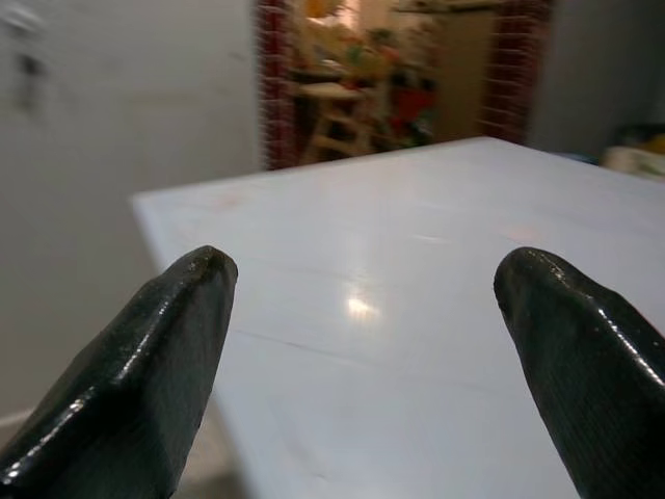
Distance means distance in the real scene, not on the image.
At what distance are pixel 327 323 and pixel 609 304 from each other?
0.264 meters

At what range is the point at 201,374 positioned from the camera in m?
0.080

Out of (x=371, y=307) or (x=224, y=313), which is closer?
(x=224, y=313)

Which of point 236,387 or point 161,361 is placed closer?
point 161,361

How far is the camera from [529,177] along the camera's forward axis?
0.806 metres

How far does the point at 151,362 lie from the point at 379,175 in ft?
2.509

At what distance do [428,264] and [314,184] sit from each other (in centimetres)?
40.2

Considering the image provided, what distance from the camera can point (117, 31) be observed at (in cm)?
87.5

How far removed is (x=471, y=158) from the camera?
2.821 ft

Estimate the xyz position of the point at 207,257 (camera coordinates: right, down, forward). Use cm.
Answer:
(-2.7, 0.3, 9.2)

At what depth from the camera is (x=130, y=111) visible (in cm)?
93.5

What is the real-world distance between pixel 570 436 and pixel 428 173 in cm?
76.7

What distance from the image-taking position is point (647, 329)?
0.219 ft

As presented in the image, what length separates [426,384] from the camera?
263mm

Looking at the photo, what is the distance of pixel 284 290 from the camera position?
1.221 ft

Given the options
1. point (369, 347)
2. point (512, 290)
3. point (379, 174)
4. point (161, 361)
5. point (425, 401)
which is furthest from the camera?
point (379, 174)

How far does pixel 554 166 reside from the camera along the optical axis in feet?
2.749

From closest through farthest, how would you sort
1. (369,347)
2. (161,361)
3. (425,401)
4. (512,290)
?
(161,361), (512,290), (425,401), (369,347)

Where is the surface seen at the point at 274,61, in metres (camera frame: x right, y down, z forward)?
(-0.138, -0.440, 1.016)

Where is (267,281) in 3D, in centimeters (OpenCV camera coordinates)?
(-5.9, 3.4, 38.8)

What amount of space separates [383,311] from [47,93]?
89.4cm

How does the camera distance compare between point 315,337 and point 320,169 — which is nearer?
point 315,337
